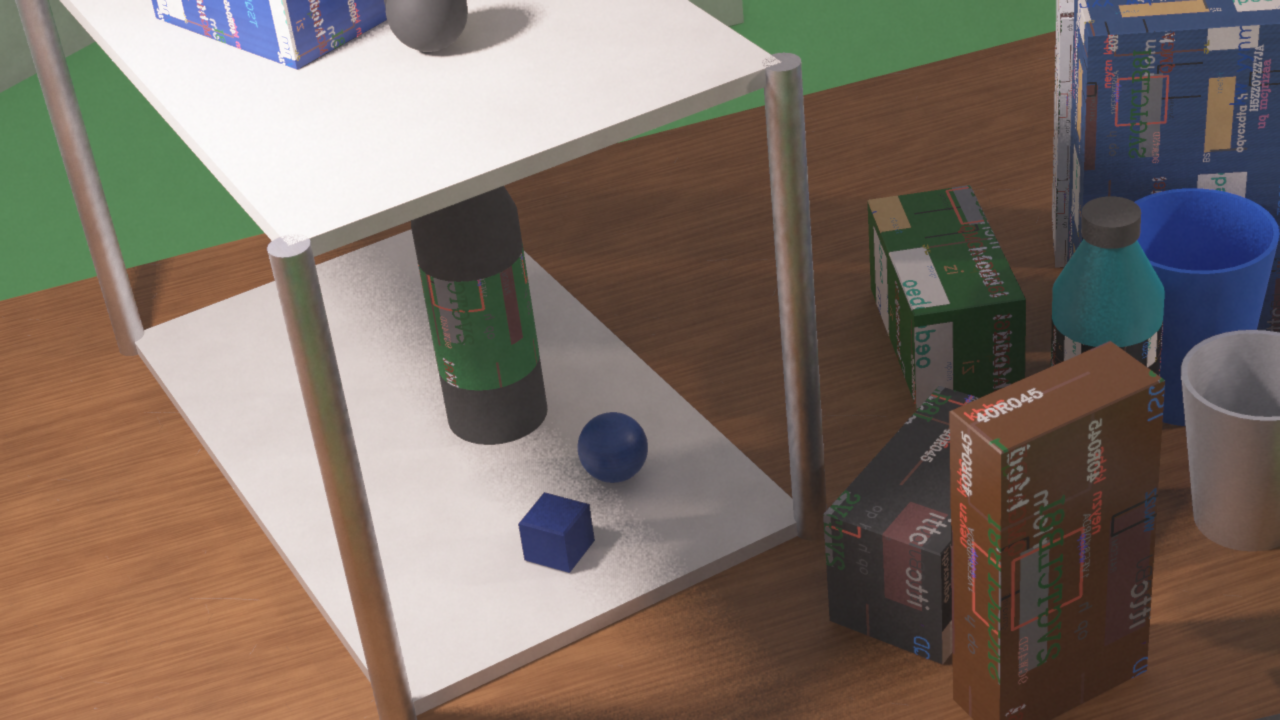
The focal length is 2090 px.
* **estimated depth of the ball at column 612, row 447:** 115.5 centimetres
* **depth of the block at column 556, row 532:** 110.7 centimetres
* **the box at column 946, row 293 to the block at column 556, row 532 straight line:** 27.2 centimetres
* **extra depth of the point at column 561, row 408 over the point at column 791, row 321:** 18.7 centimetres
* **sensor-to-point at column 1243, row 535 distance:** 109.2 centimetres
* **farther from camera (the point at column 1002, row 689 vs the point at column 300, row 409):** the point at column 300, row 409
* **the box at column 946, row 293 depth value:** 120.0 centimetres
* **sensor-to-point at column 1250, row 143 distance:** 116.8 centimetres
